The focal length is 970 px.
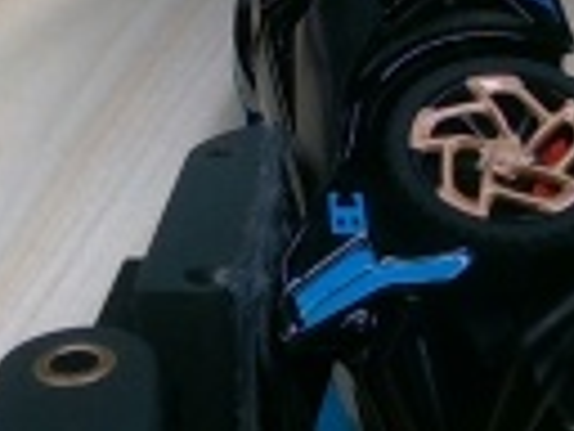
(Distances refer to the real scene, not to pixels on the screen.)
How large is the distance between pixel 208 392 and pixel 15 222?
101mm

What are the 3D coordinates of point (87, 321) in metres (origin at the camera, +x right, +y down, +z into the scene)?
(-0.030, 0.016, 0.153)

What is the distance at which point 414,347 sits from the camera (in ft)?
0.25

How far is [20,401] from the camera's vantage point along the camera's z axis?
65 mm

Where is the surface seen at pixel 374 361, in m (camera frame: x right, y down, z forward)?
(0.007, 0.011, 0.078)

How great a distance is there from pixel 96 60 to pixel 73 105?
0.039 feet

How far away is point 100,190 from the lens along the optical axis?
0.17 meters

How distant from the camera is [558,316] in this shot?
76 mm

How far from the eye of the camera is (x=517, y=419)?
0.253 ft

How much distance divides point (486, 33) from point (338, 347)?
0.03 metres

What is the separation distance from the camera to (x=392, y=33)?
91 millimetres

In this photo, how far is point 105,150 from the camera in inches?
6.83

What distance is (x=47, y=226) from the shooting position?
164mm

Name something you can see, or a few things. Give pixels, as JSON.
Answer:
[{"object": "toy car", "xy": [414, 159]}]
